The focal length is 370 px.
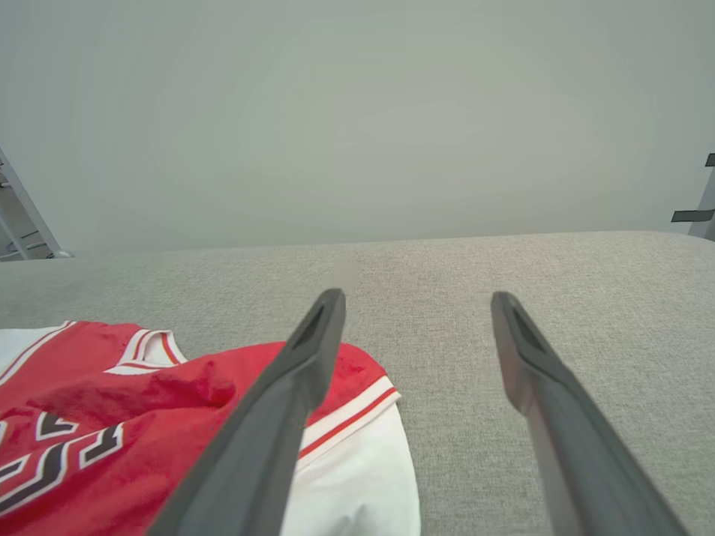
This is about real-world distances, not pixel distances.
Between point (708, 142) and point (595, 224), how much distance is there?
0.191 metres

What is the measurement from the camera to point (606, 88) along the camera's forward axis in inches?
18.04

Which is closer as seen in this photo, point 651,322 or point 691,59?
point 651,322

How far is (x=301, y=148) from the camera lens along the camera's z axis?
0.588 metres

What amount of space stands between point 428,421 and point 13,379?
282 millimetres

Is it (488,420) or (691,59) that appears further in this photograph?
(691,59)

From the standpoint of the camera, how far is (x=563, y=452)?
0.193 ft

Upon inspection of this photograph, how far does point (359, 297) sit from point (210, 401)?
5.68 inches

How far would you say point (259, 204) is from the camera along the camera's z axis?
0.657 m

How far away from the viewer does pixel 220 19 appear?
50.9 cm

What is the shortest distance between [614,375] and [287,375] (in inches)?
8.64

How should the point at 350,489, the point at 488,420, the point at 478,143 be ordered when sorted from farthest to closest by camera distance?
1. the point at 478,143
2. the point at 488,420
3. the point at 350,489

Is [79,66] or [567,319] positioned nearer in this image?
[567,319]

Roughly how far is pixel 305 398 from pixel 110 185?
762 mm

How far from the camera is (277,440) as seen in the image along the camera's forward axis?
2.64 inches

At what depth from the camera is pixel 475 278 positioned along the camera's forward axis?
315mm

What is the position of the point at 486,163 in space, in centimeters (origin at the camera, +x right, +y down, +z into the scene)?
(19.9, -16.1, 54.5)

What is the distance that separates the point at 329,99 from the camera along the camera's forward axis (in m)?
0.539

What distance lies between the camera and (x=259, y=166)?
61.8 centimetres

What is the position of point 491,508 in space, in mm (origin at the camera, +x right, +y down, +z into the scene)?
(61, 111, 160)

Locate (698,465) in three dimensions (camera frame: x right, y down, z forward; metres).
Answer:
(0.169, 0.099, 0.157)

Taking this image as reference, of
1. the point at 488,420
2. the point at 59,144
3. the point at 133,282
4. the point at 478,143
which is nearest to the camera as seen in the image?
the point at 488,420

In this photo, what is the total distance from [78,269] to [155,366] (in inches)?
10.08
